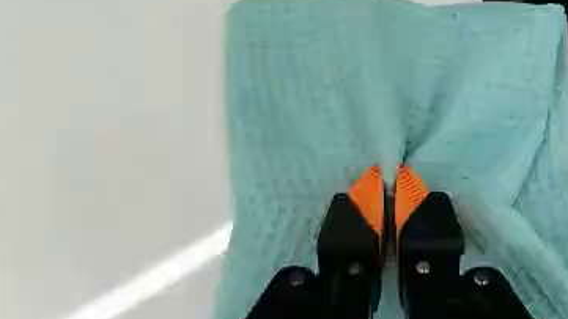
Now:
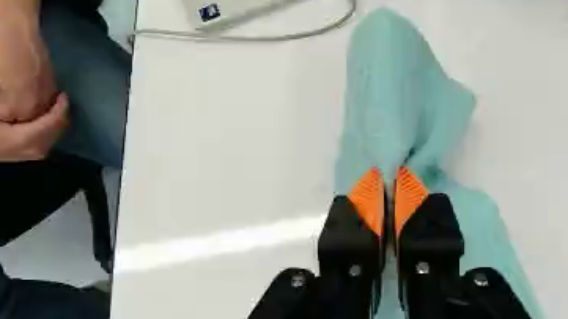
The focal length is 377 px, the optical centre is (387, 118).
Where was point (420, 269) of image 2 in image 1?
on the gripper
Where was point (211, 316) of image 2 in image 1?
out of view
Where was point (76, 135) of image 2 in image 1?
out of view
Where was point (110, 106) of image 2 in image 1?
out of view
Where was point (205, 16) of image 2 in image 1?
out of view
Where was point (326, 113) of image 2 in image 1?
out of view
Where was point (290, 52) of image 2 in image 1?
out of view
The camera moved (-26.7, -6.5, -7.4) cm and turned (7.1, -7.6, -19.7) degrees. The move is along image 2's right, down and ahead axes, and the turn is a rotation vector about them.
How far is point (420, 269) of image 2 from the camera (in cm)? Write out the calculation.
Match in image 1: it moves with the camera, so can't triangulate
Depth ~ 12.9 cm
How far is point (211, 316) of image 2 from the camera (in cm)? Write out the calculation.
Match in image 1: out of view, so can't triangulate
Depth ~ 27.6 cm
